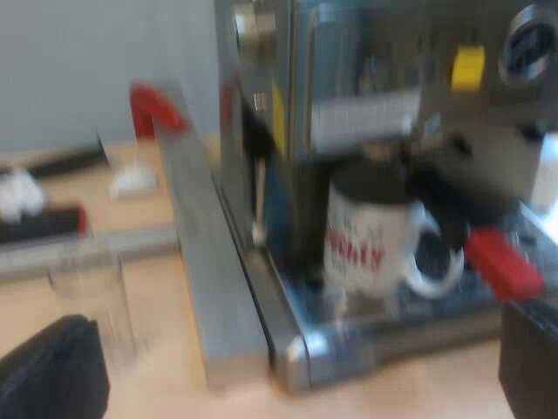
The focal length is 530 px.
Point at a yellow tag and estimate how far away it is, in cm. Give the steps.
Pixel: (467, 72)
Edges: (467, 46), (467, 90)
Size in the image = 90 - 46 = 44 px
Physical size: about 2.8 cm
Depth = focal length * physical size / size in the image = 530 * 2.8 / 44 = 33.7 cm
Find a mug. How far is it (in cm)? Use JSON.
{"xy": [377, 223], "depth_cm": 40.8}
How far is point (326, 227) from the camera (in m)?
0.46
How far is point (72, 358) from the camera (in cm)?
10.7
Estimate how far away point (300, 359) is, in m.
0.41
